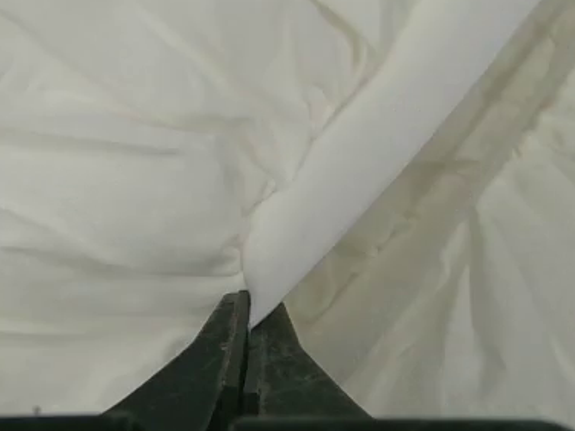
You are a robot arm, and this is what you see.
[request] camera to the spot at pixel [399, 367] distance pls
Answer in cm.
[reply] 16.1
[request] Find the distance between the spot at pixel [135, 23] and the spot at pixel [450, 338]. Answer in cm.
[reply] 13.3
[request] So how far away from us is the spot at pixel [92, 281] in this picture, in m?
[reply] 0.177
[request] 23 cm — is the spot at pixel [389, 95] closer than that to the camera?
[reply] yes
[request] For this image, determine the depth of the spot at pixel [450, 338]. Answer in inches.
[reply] 6.3
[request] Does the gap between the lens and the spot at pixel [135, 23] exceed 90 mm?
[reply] yes
